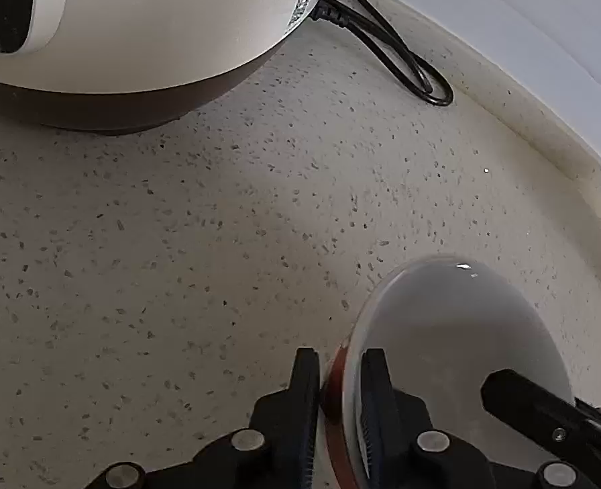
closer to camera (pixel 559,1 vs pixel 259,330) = pixel 259,330
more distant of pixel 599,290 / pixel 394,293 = pixel 599,290
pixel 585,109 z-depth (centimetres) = 31.5
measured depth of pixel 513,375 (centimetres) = 13.6
